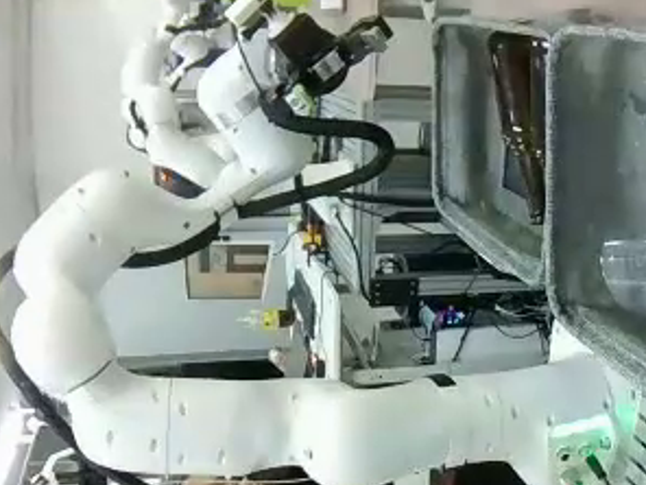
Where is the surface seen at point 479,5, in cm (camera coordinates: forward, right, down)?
(96.0, 19.0, -30.3)

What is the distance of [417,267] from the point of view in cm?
275.2

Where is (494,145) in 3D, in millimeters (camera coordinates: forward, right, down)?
(869, 190, -111)

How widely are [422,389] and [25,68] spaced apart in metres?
4.473

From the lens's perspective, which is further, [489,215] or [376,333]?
[376,333]

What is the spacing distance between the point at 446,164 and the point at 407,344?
213.4 centimetres

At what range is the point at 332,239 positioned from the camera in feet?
8.804

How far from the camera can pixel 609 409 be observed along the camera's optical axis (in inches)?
34.96

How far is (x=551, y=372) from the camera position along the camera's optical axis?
0.943 metres

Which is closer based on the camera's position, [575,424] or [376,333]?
[575,424]

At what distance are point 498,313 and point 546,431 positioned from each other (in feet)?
6.400

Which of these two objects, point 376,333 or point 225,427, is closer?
point 225,427

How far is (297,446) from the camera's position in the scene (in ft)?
2.846

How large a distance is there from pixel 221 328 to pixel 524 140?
4572mm

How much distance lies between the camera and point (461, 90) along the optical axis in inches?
34.39

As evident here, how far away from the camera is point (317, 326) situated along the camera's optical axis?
2.924 metres

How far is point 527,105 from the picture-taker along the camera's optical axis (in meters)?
0.773

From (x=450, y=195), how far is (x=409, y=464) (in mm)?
317

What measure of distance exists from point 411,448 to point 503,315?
200.4 centimetres

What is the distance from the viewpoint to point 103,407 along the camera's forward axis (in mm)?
804

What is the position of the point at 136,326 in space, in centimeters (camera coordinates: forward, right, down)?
(515.4, -124.9, 53.9)
